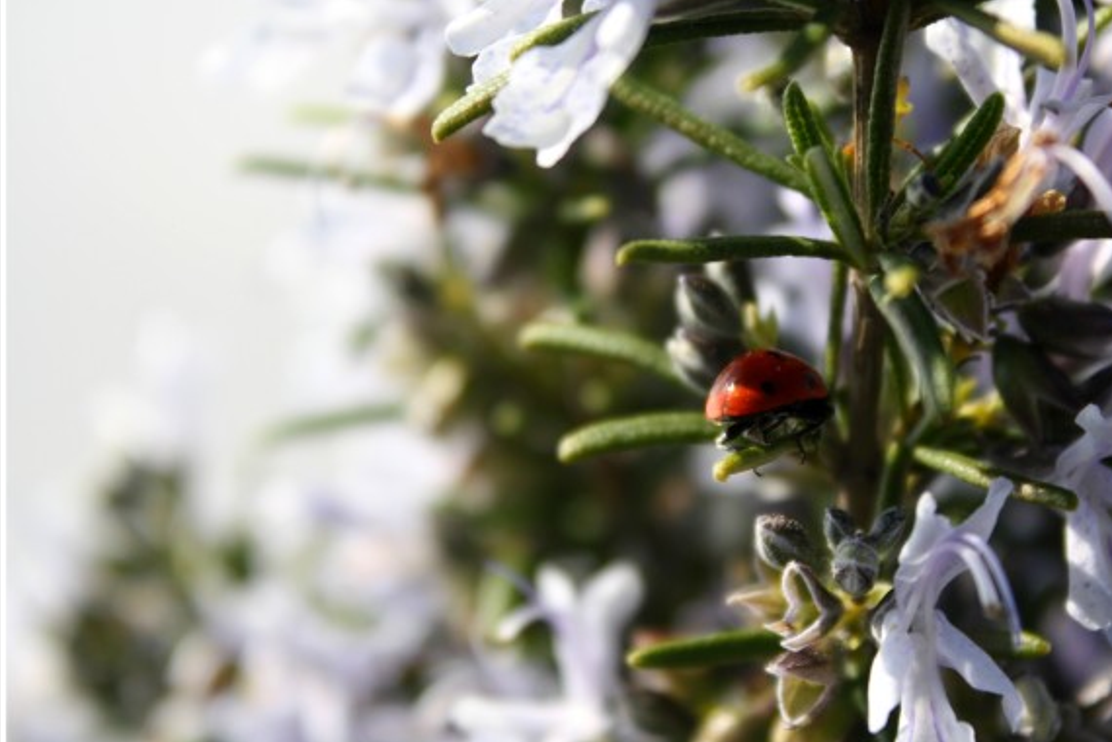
Q1. How far does the camera sit from the flower bud located at x=810, y=739? Use mm.
A1. 135 mm.

Q2. Range to the ladybug's wing case? Use mm.
A2. 121 mm.

Q3. Is the green plant stem located at x=863, y=307 farther from the camera than the surface at x=605, y=709, or is it the other way around?
A3. The surface at x=605, y=709.

Q4. Tell me how far into the scene the surface at x=584, y=645 sits, measured from the camera. Use mm.
A4. 156 mm.

Q5. Say whether the cluster of buds located at x=818, y=600 is located less than 70 mm from the camera that shot this.
A5. No.

Q6. Estimate the distance between the camera and the surface at x=976, y=280. Use mm.
A6. 121 mm.

